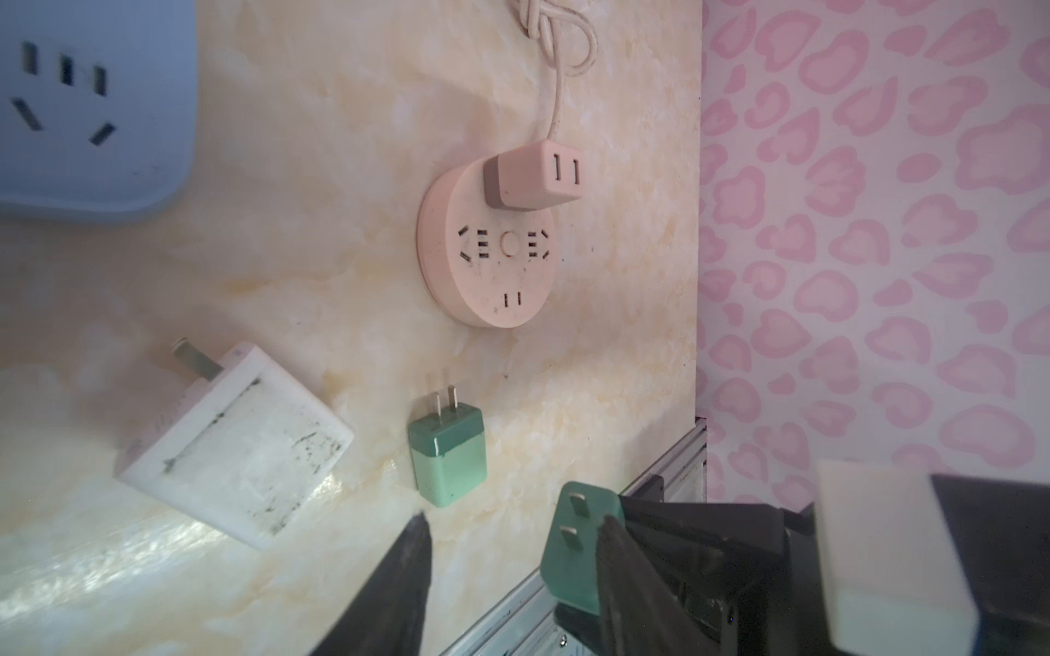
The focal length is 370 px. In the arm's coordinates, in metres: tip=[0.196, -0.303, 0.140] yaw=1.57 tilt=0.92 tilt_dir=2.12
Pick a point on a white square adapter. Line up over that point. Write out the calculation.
White square adapter: at (235, 456)
Going straight down, the gripper lands at: (345, 443)
Offset right in the image: about -0.039 m
Offset up in the image: about 0.005 m (as if seen from straight overhead; perspective puts the point's pixel below the landing spot)
Image right, in the arm's axes = (cos(yaw), sin(yaw)) = (cos(1.57), sin(1.57)) = (0.001, 1.000)
Image up, in the arm's axes = (-sin(yaw), cos(yaw)) = (-1.000, 0.001)
Move = offset right * image right + offset up * image up = -0.039 * (0.001, 1.000) + 0.005 * (-1.000, 0.001) = (-0.005, -0.039) m
New position = tip + move = (0.196, -0.303) + (-0.005, -0.039) = (0.191, -0.342) m
Distance to move = sqrt((-0.005)^2 + (-0.039)^2) = 0.039 m
Already lined up (within 0.02 m)? 0.039 >= 0.02, so no
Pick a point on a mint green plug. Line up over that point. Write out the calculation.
Mint green plug: at (446, 435)
Going straight down, the gripper lands at: (345, 443)
Offset right in the image: about 0.058 m
Offset up in the image: about -0.012 m (as if seen from straight overhead; perspective puts the point's pixel above the landing spot)
Image right, in the arm's axes = (cos(yaw), sin(yaw)) = (cos(1.57), sin(1.57)) = (0.001, 1.000)
Image up, in the arm's axes = (-sin(yaw), cos(yaw)) = (-1.000, 0.001)
Move = offset right * image right + offset up * image up = 0.058 * (0.001, 1.000) + (-0.012) * (-1.000, 0.001) = (0.012, 0.058) m
New position = tip + move = (0.196, -0.303) + (0.012, 0.058) = (0.208, -0.245) m
Distance to move = sqrt(0.012^2 + 0.058^2) = 0.059 m
Already lined up (within 0.02 m)? 0.059 >= 0.02, so no
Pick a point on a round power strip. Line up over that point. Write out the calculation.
Round power strip: at (486, 251)
Going straight down, the gripper lands at: (345, 443)
Offset right in the image: about 0.085 m
Offset up in the image: about 0.088 m
Image right, in the arm's axes = (cos(yaw), sin(yaw)) = (cos(1.57), sin(1.57)) = (0.001, 1.000)
Image up, in the arm's axes = (-sin(yaw), cos(yaw)) = (-1.000, 0.001)
Move = offset right * image right + offset up * image up = 0.085 * (0.001, 1.000) + 0.088 * (-1.000, 0.001) = (-0.088, 0.085) m
New position = tip + move = (0.196, -0.303) + (-0.088, 0.085) = (0.108, -0.218) m
Distance to move = sqrt((-0.088)^2 + 0.085^2) = 0.122 m
Already lined up (within 0.02 m)? 0.122 >= 0.02, so no
